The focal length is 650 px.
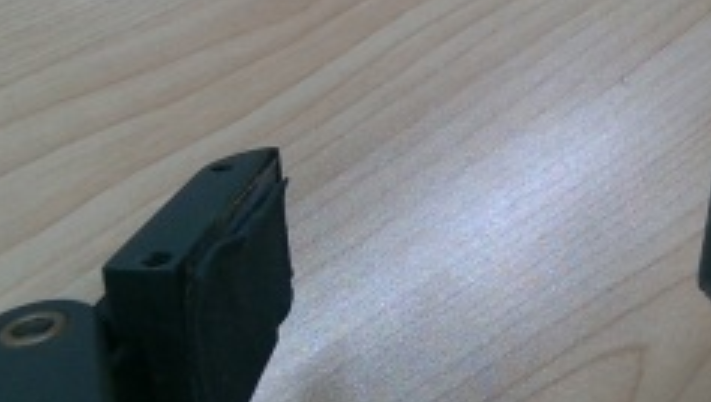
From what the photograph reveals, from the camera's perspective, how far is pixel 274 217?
10.0cm

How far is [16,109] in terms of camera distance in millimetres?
166

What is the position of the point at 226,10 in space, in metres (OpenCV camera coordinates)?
(-0.033, -0.051, 0.180)

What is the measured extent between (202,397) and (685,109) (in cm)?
13.6

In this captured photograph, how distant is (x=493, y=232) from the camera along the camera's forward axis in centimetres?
14.2

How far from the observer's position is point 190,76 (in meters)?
0.17

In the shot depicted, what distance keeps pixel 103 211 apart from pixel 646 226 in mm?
120

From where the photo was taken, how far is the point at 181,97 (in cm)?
16.6

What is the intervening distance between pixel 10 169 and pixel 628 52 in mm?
153

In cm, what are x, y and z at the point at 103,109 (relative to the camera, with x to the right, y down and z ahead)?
(-5.8, -2.2, 16.5)

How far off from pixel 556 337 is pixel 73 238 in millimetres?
103

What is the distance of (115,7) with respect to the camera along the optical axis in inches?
7.17

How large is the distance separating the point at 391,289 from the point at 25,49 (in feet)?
0.37

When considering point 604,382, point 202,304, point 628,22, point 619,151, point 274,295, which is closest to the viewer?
point 202,304

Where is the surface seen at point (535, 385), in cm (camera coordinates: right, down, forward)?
(3.5, 3.6, 12.4)

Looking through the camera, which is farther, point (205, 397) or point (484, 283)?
point (484, 283)

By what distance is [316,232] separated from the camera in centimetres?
14.4

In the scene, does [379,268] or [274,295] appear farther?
[379,268]

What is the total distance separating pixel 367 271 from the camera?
13.9 cm

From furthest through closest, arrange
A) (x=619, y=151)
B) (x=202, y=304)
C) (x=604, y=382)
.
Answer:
(x=619, y=151) → (x=604, y=382) → (x=202, y=304)

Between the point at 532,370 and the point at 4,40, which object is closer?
the point at 532,370

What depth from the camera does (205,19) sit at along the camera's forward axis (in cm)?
17.9
